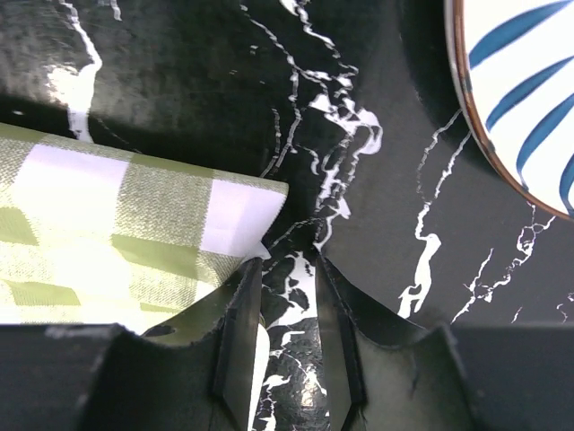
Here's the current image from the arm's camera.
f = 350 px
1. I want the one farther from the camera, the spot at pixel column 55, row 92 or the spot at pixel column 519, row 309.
The spot at pixel column 519, row 309.
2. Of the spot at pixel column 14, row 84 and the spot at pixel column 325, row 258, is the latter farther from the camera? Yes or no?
Yes.
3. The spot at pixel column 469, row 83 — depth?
10.6 cm.
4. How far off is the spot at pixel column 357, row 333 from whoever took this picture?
7.3 cm.
